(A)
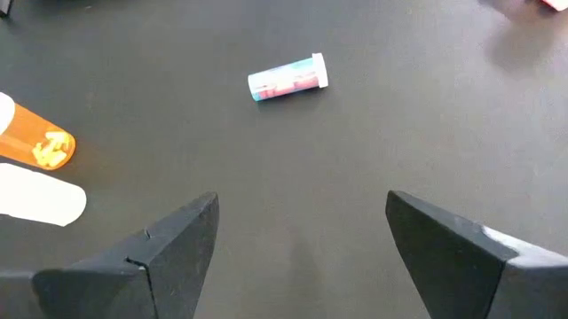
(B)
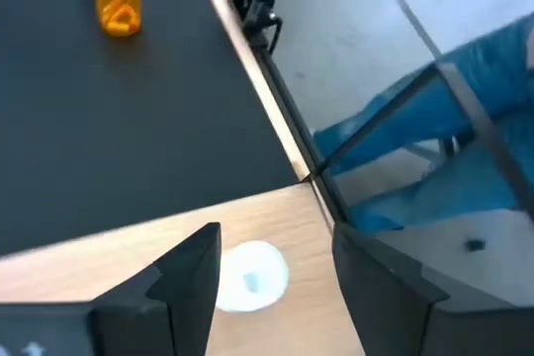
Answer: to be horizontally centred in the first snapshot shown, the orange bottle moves right.
